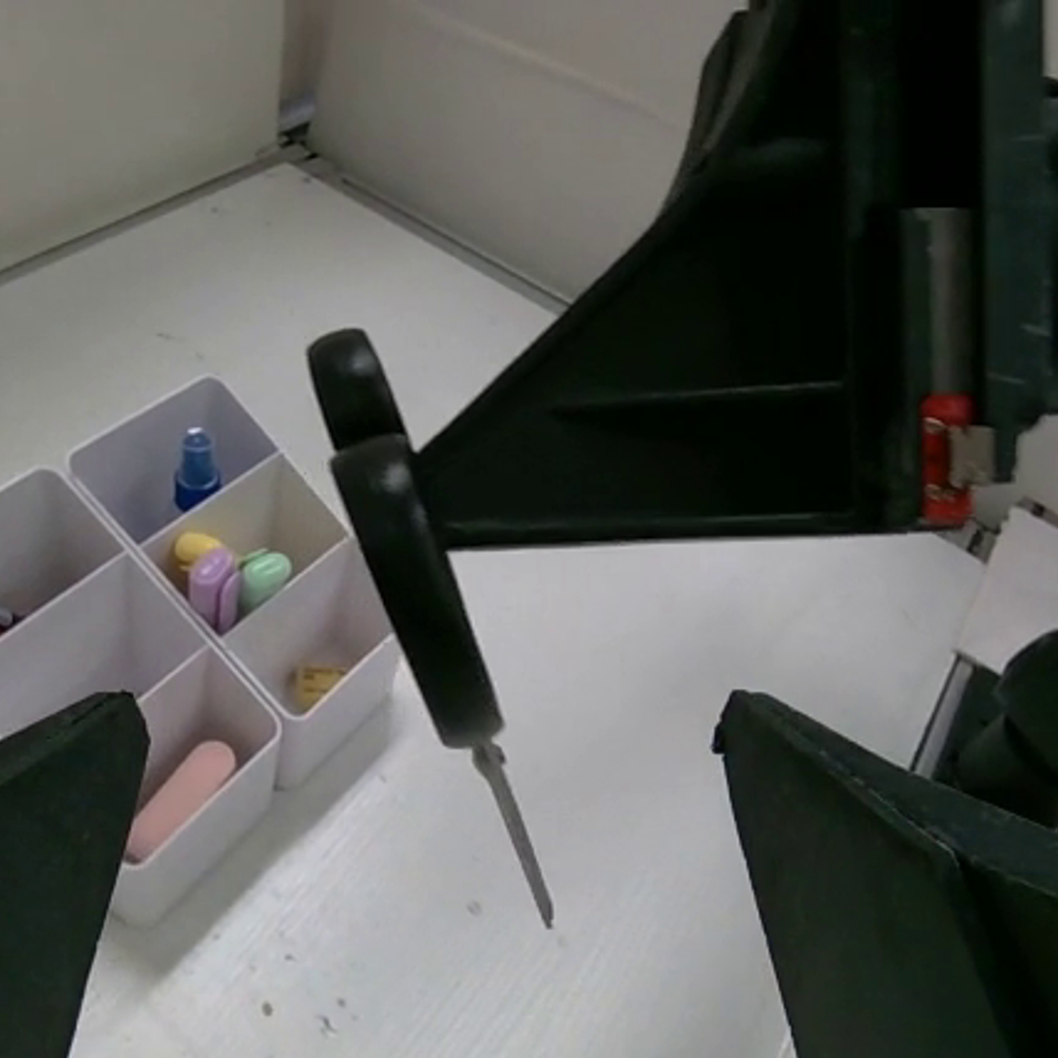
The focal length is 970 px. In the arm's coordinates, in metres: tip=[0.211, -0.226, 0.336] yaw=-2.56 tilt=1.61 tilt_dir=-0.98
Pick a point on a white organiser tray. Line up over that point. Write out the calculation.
White organiser tray: at (70, 554)
Going straight down, the gripper lands at: (431, 712)
Gap right in the image ≈ -0.142 m
Gap up in the image ≈ 0.230 m
Image right, in the arm's axes = (cos(yaw), sin(yaw)) = (cos(-2.56), sin(-2.56)) = (-0.836, -0.549)
Image up, in the arm's axes = (-sin(yaw), cos(yaw)) = (0.549, -0.836)
Move = gap right × image right + gap up × image up = -0.142 × (-0.836, -0.549) + 0.230 × (0.549, -0.836) = (0.245, -0.114) m
Target = tip + move = (0.211, -0.226) + (0.245, -0.114) = (0.456, -0.340) m
Distance to move = √(0.245² + (-0.114)²) = 0.270 m
Lined up before moving (within 0.02 m)? 0.270 ≥ 0.02, so no
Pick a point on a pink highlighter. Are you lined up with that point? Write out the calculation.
Pink highlighter: at (211, 579)
Going straight down, the gripper lands at: (431, 712)
Gap right in the image ≈ -0.072 m
Gap up in the image ≈ 0.200 m
Image right, in the arm's axes = (cos(yaw), sin(yaw)) = (cos(-2.56), sin(-2.56)) = (-0.836, -0.549)
Image up, in the arm's axes = (-sin(yaw), cos(yaw)) = (0.549, -0.836)
Move = gap right × image right + gap up × image up = -0.072 × (-0.836, -0.549) + 0.200 × (0.549, -0.836) = (0.170, -0.128) m
Target = tip + move = (0.211, -0.226) + (0.170, -0.128) = (0.381, -0.354) m
Distance to move = √(0.170² + (-0.128)²) = 0.213 m
Lined up (within 0.02 m)? 0.213 ≥ 0.02, so no
